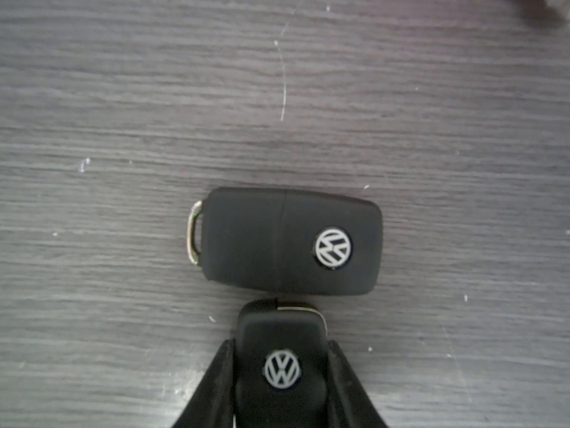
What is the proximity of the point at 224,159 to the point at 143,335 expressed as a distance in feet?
0.239

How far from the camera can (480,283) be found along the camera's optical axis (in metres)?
0.096

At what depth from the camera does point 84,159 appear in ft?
0.308

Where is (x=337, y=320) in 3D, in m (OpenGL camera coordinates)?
(0.021, -0.040, -0.096)

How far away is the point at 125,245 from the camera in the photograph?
95 mm

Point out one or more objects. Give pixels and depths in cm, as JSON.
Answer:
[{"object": "black car key", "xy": [282, 373], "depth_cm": 7.8}]

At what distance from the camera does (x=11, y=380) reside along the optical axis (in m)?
0.097

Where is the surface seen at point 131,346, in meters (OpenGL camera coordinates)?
(-0.061, -0.049, -0.096)

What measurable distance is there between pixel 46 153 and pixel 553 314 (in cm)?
21.1

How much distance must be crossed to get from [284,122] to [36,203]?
10.1 cm

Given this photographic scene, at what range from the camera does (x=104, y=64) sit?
9.3 centimetres

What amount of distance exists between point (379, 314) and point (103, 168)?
0.399ft

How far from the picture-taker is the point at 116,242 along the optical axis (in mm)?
95

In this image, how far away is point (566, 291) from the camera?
9.6 centimetres

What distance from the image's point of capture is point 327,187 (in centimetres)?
9.4
